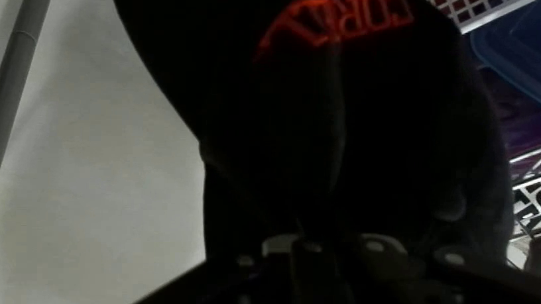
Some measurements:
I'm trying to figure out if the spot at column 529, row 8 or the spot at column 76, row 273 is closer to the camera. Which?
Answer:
Pretty sure it's the spot at column 529, row 8.
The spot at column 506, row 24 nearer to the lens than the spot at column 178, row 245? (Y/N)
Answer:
Y
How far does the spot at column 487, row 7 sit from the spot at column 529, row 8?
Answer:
Somewhere around 34 millimeters.
